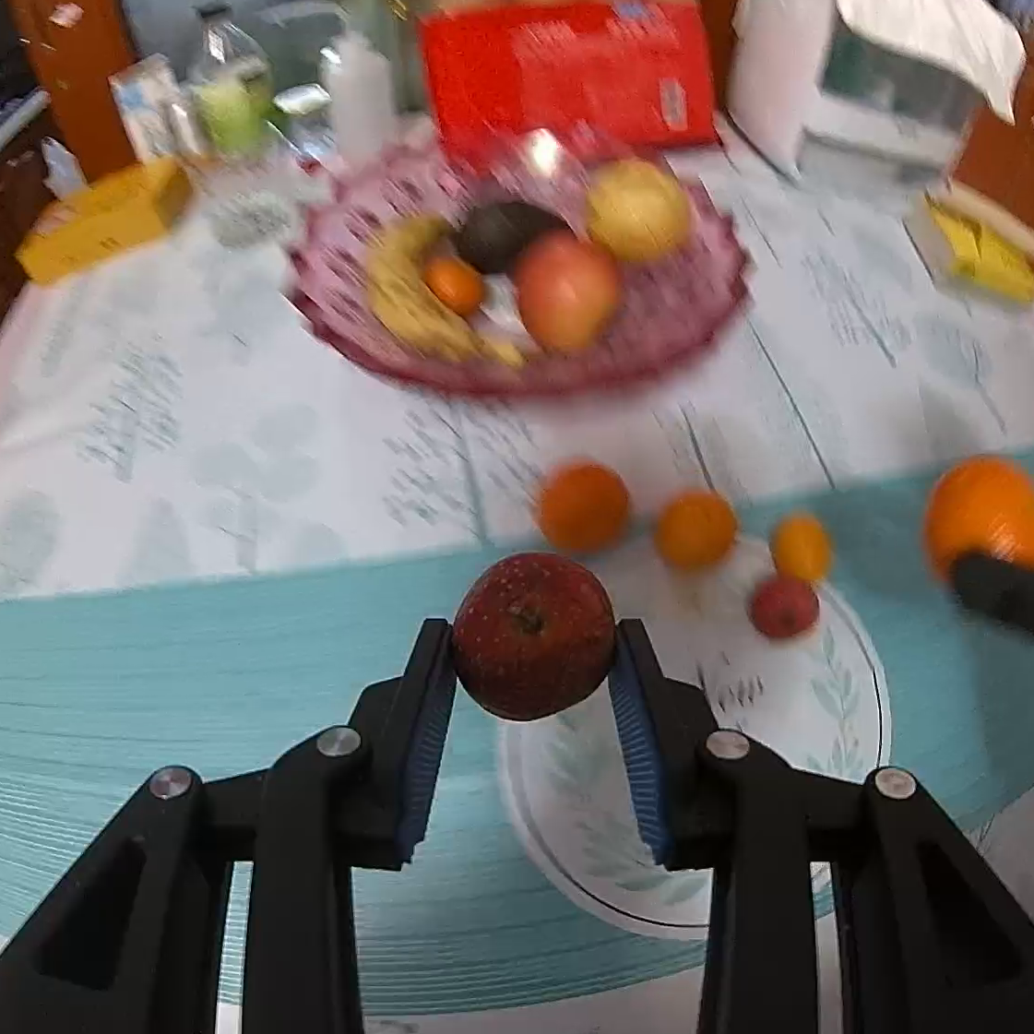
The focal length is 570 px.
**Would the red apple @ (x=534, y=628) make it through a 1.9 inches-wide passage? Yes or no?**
yes

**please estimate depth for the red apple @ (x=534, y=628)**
It's about 4.1 inches away.

